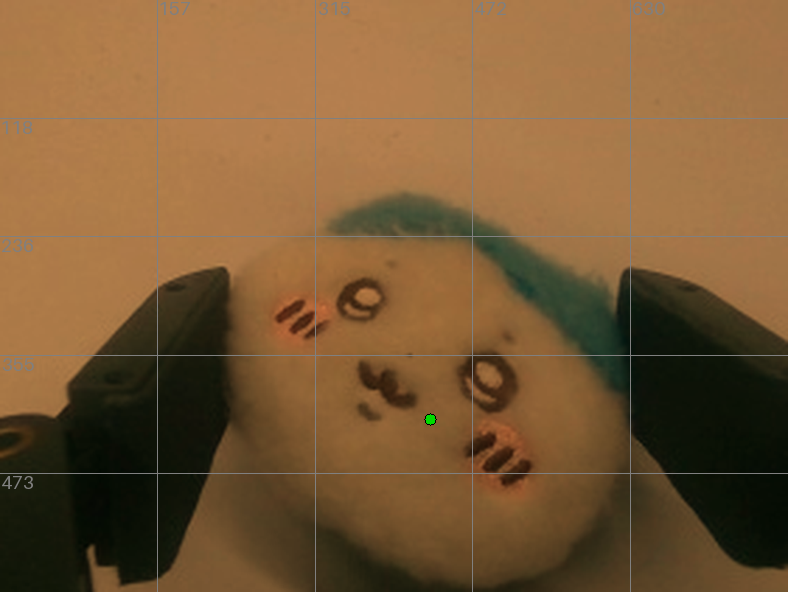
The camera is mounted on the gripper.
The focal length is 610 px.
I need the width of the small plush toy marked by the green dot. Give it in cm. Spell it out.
six centimetres
